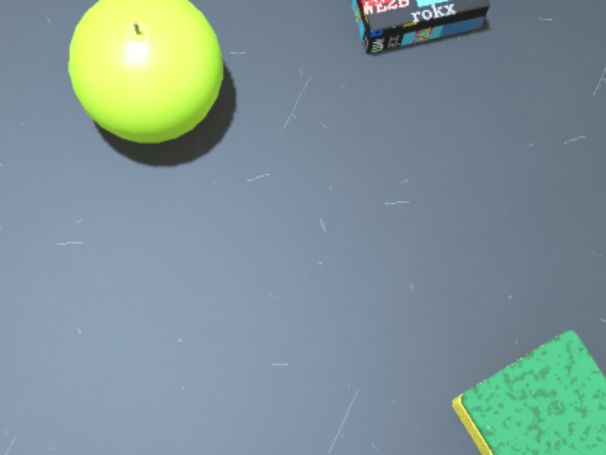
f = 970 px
farther from lens, the spot at (589, 426) or the spot at (505, 9) - the spot at (505, 9)
the spot at (379, 28) distance from the spot at (155, 35) - 129 millimeters
distance from the spot at (516, 18) to the spot at (358, 2) - 97 millimeters
estimated depth of the spot at (358, 2) - 560 millimeters
distance the spot at (505, 9) to the spot at (174, 3) - 202 millimeters
nearest to cam (the spot at (516, 18)|the spot at (174, 3)) - the spot at (174, 3)
